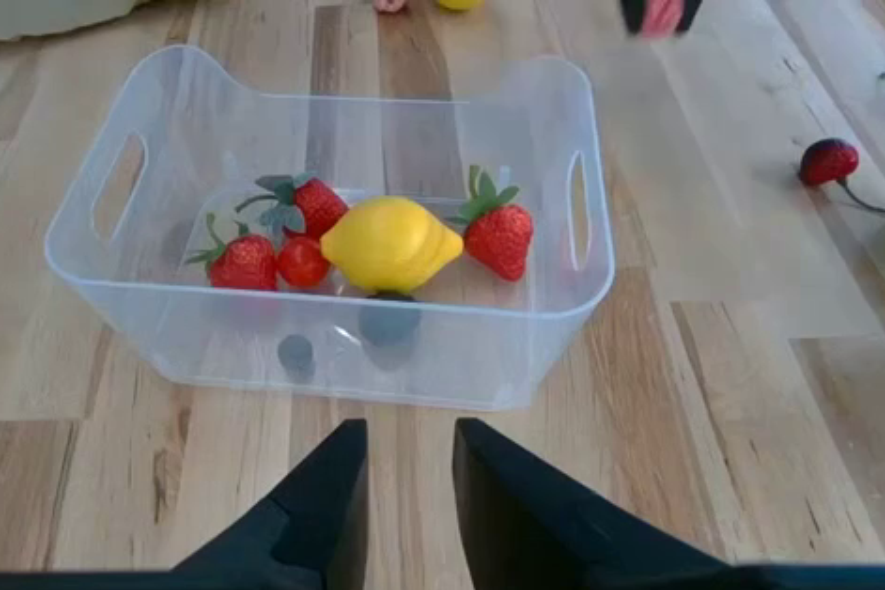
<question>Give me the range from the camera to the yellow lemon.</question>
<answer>Its depth is about 26.7 centimetres.</answer>
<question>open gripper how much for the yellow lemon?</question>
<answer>Roughly 4.9 centimetres.</answer>
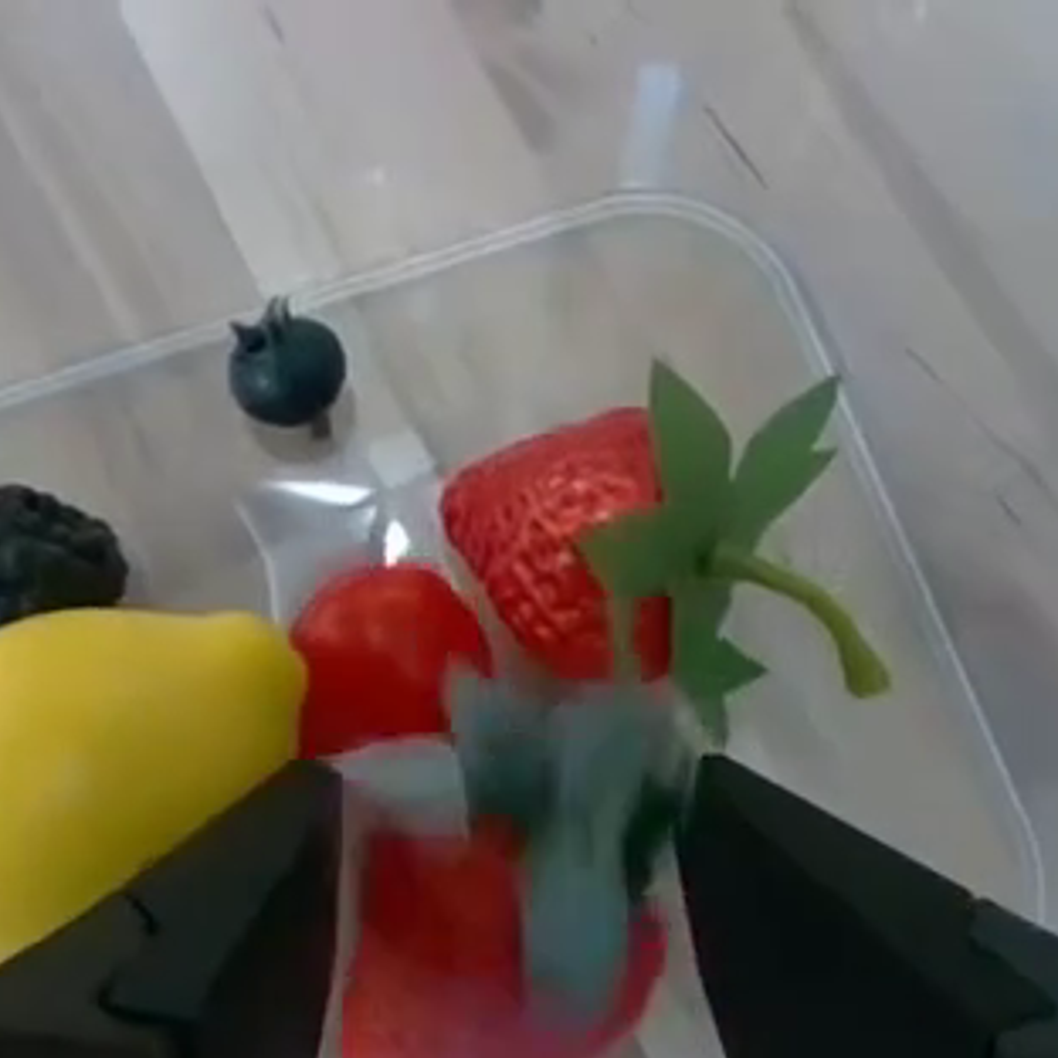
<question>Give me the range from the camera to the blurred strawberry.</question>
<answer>Its depth is about 10.3 centimetres.</answer>
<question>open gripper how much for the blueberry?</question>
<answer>Roughly 1.4 centimetres.</answer>
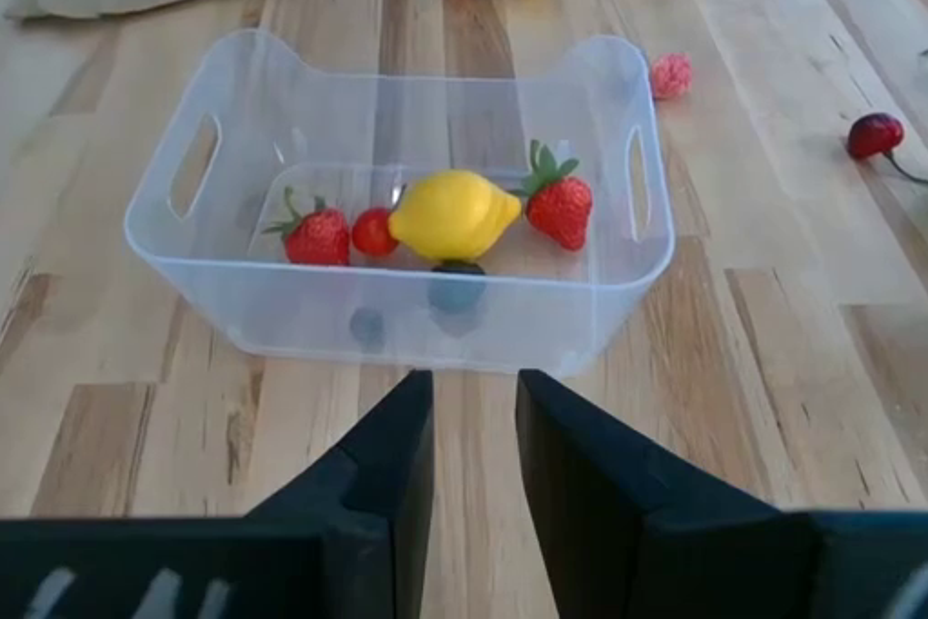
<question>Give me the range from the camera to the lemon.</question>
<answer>Its depth is about 26.9 centimetres.</answer>
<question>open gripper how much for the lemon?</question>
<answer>Roughly 4.9 centimetres.</answer>
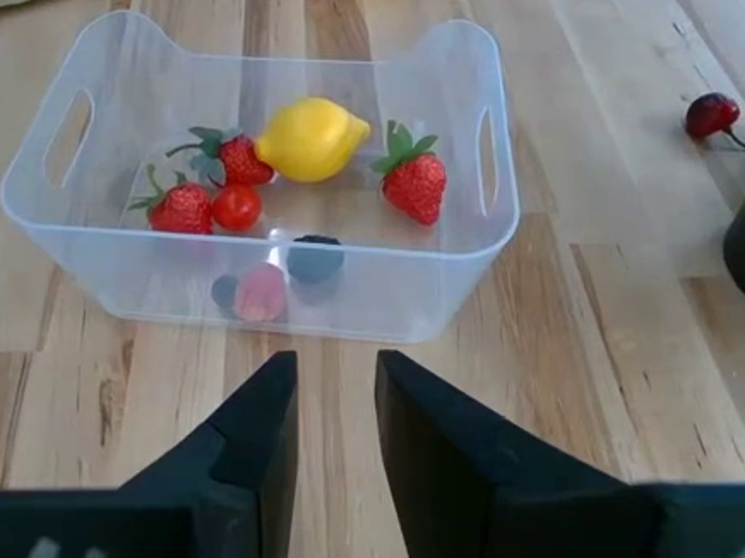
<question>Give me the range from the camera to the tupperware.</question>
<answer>Its depth is about 31.5 centimetres.</answer>
